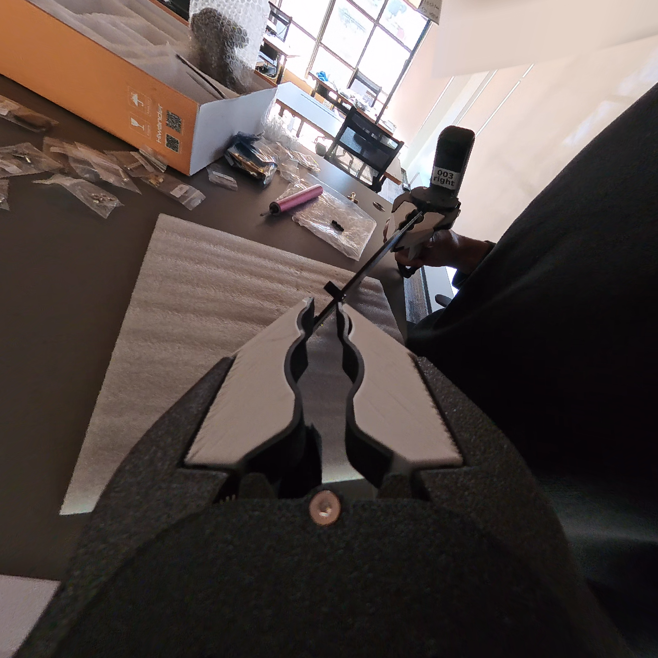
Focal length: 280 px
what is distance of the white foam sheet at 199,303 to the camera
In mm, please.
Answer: 262
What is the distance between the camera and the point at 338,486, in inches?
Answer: 8.8
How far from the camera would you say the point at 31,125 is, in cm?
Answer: 29.0
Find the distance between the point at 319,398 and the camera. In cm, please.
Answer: 26.2
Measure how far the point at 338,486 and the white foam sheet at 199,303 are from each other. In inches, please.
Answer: 8.1
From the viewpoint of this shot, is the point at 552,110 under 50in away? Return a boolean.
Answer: false
